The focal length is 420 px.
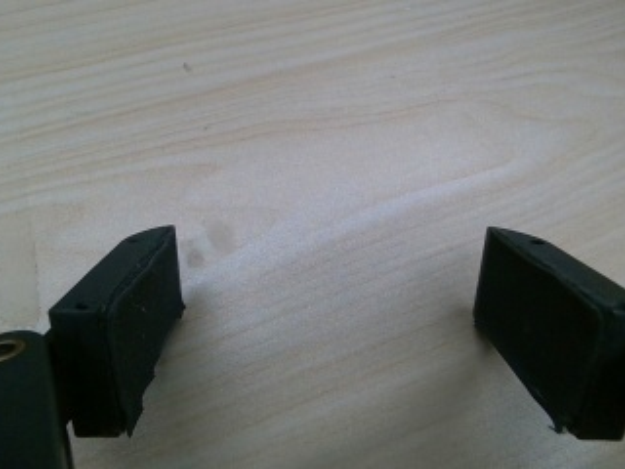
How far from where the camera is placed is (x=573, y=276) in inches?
2.72

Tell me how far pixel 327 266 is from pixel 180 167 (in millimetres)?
52

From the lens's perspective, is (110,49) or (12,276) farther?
(110,49)

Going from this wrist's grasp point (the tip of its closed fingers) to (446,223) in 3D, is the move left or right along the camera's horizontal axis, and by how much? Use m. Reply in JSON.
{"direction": "right", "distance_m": 0.031}

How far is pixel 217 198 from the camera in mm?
116

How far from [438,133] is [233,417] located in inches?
3.90

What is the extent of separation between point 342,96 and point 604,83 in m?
0.089

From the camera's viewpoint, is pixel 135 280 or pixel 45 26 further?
pixel 45 26

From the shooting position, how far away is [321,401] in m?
0.092

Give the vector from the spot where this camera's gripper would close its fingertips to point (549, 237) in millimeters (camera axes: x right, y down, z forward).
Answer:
(58, -6, 2)

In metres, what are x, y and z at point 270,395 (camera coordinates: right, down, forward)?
(-0.009, 0.035, 0.092)

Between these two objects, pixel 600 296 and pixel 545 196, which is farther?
pixel 545 196

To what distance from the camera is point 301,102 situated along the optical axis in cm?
13.6

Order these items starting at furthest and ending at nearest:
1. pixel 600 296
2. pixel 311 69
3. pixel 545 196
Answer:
pixel 311 69
pixel 545 196
pixel 600 296

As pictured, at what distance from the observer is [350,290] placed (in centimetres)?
10.5

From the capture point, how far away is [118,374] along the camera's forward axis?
6.0 cm

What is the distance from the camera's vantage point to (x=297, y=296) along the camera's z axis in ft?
0.339

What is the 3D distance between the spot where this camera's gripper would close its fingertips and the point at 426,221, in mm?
28

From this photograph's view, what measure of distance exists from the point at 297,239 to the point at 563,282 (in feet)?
0.201

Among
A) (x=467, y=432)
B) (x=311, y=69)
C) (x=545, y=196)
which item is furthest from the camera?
(x=311, y=69)

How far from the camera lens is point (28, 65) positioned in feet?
0.459

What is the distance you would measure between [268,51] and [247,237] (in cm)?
7.5

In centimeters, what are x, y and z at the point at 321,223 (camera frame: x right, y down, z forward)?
(0.2, -0.3, 11.4)

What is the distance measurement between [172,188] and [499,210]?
0.298 ft

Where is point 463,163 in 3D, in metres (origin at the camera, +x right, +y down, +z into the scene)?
(0.044, -0.021, 0.127)

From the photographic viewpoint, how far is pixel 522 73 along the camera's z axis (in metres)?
0.148

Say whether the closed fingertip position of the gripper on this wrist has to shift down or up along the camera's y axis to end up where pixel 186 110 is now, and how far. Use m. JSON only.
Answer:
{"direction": "up", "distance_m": 0.046}
